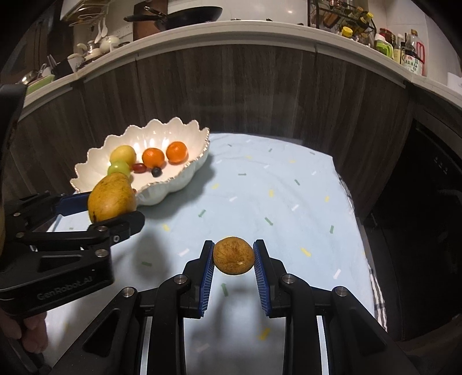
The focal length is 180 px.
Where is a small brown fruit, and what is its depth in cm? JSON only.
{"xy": [233, 255], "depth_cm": 10.4}
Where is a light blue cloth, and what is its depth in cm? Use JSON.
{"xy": [276, 191], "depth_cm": 28.7}
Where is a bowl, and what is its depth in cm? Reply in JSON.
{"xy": [158, 134], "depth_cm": 38.3}
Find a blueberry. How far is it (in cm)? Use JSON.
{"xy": [156, 172], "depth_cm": 30.9}
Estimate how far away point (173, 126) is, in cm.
38.1
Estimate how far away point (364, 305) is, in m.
0.135
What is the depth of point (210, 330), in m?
0.141
